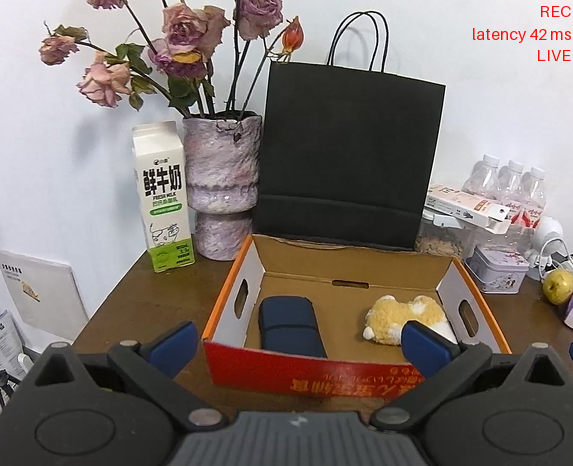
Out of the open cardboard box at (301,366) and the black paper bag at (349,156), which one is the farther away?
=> black paper bag
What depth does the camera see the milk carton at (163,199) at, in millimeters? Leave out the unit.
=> 451
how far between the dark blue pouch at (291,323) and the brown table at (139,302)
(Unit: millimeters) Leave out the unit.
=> 230
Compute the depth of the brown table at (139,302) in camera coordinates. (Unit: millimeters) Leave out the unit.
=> 426
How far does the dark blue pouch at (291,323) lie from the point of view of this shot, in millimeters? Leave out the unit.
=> 366
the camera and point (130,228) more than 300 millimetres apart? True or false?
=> True.
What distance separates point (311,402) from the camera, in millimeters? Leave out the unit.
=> 298
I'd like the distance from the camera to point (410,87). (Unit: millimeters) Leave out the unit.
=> 382
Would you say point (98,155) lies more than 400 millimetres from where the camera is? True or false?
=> True.
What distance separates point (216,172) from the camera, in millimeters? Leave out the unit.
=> 455
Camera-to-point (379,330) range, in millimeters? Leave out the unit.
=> 357
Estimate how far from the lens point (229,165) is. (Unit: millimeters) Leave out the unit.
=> 455
